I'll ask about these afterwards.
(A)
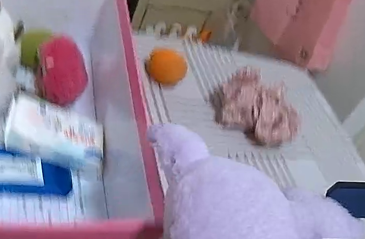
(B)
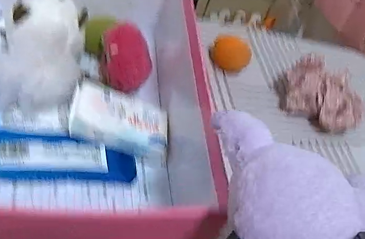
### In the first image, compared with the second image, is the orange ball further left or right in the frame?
left

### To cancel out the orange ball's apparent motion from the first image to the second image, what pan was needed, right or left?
right

